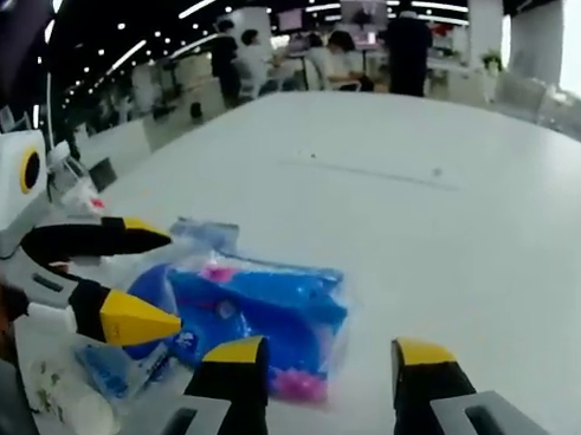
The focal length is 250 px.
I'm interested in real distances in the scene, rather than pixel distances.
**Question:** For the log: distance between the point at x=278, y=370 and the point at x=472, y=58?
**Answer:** They're about 598.4 cm apart.

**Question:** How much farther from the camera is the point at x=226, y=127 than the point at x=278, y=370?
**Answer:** About 55.2 cm.

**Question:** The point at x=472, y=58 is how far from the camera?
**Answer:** Depth: 337.8 cm.

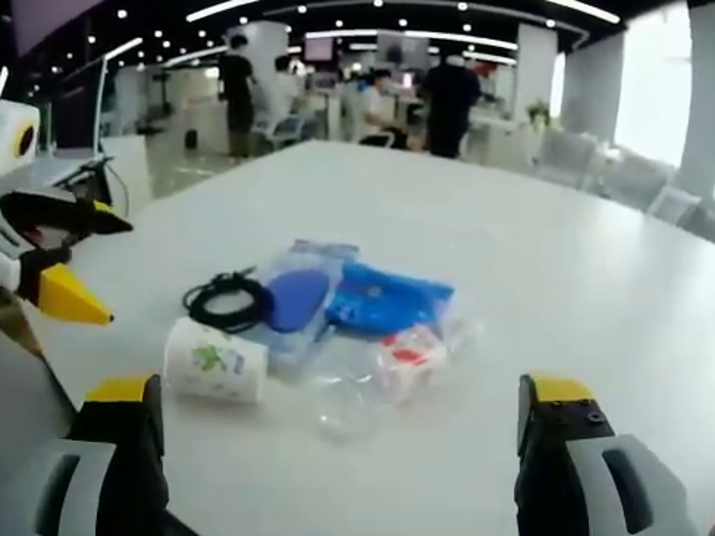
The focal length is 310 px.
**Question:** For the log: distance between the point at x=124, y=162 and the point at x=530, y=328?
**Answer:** They're about 220.1 cm apart.

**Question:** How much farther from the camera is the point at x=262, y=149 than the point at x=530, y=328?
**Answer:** About 261.6 cm.

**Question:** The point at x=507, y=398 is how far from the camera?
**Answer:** Depth: 26.4 cm.

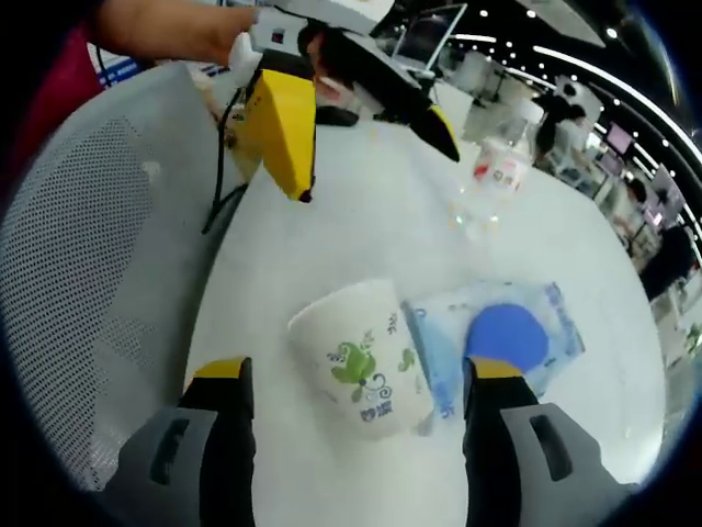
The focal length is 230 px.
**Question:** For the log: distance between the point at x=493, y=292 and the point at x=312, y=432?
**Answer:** They're about 20.1 cm apart.

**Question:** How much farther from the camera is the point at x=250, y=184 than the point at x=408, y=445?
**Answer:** About 14.3 cm.

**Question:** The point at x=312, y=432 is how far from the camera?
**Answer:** Depth: 12.0 cm.

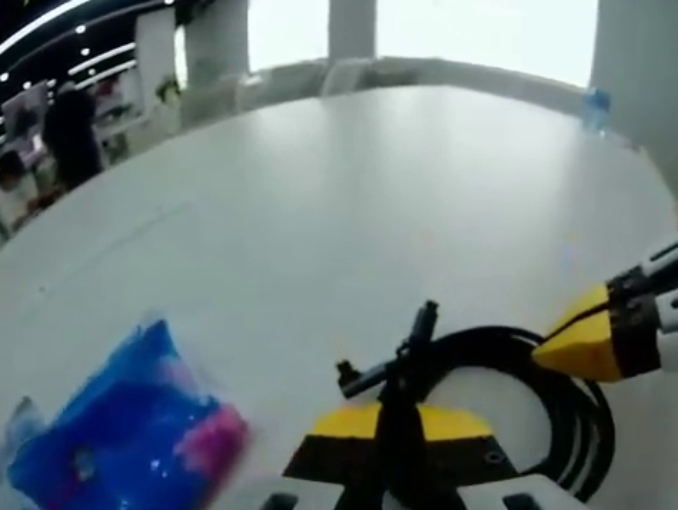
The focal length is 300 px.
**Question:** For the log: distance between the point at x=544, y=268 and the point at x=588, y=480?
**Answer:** They're about 16.0 cm apart.

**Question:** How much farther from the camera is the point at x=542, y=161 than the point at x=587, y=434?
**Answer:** About 30.9 cm.

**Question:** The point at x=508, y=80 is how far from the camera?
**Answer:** Depth: 158.6 cm.

